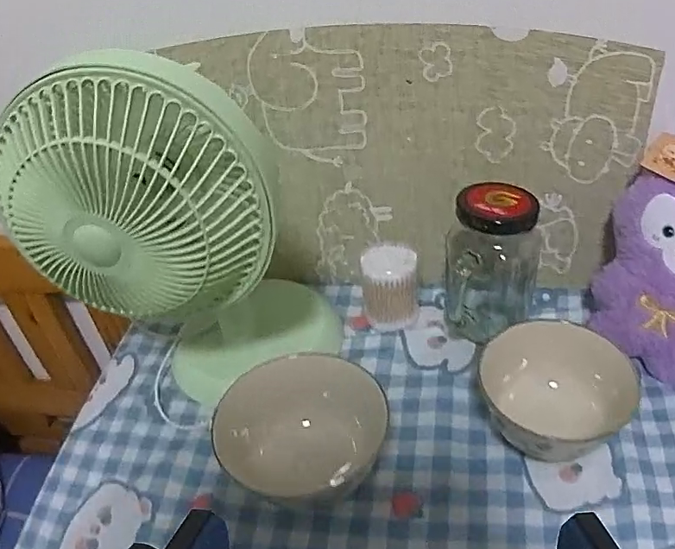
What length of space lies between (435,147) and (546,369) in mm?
226

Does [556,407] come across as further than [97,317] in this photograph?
No

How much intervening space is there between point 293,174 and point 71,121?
11.04 inches

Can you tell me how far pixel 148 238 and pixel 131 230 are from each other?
1.2 centimetres

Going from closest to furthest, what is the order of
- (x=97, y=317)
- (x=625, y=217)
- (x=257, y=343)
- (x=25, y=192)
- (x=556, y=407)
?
1. (x=25, y=192)
2. (x=556, y=407)
3. (x=625, y=217)
4. (x=257, y=343)
5. (x=97, y=317)

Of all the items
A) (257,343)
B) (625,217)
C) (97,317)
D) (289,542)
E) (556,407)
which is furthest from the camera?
(97,317)

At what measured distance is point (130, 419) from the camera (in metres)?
0.465

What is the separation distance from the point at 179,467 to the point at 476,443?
250mm

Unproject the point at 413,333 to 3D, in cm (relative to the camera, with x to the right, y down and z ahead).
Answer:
(7.4, 5.7, 51.0)

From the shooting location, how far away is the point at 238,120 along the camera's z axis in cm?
29.1

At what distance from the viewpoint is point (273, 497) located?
12.40 inches

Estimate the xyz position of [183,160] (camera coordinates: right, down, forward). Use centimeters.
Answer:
(-8.6, -6.5, 28.5)

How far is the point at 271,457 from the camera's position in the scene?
1.255 ft

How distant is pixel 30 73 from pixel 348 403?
482mm

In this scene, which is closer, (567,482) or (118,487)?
(567,482)

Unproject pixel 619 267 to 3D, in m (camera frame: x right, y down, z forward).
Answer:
(0.254, -0.015, 0.438)

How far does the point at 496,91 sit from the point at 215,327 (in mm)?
347

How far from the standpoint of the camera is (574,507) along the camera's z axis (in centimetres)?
34.2

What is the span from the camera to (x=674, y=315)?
1.301 feet

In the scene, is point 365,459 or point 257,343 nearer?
point 365,459

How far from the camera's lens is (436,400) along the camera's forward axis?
44.3 cm

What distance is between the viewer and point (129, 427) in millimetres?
457

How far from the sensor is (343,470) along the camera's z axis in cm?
36.5
